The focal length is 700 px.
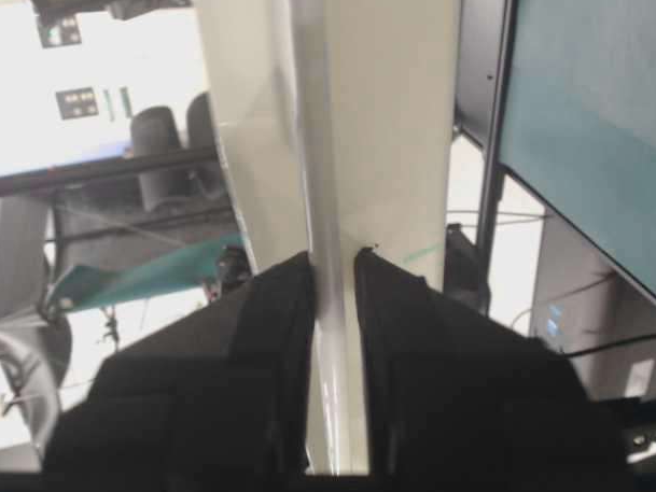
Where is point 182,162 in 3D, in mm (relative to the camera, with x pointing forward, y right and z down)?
(1901, -395, -228)

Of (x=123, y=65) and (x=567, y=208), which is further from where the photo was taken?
(x=123, y=65)

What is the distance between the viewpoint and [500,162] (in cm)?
93.1

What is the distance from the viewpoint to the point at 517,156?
0.883m

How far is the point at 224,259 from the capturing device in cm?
102.7

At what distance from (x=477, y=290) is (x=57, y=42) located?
257.4 centimetres

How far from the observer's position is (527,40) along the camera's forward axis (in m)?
0.807

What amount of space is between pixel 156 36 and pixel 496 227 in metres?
2.414

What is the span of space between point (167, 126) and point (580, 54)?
1867 millimetres

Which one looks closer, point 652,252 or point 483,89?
point 652,252

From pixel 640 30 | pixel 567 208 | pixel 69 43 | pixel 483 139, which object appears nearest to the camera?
pixel 640 30

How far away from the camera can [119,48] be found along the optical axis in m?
3.042

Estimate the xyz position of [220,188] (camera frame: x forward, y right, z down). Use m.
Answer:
(2.333, -0.359, -0.190)

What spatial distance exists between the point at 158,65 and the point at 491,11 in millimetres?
2467

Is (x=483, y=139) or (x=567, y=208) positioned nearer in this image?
(x=567, y=208)

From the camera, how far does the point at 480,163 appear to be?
102.0 centimetres

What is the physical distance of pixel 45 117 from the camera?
3107 mm

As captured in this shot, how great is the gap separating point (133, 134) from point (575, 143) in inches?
74.40

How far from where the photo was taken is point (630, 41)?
64.0 centimetres

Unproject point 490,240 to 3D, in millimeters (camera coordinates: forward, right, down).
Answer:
(1005, 233, -8)

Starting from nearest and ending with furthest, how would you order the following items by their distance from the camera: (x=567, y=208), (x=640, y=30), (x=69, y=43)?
(x=640, y=30) < (x=567, y=208) < (x=69, y=43)

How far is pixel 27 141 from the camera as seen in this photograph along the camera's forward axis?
10.276 feet

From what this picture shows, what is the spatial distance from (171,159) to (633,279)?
4.635ft
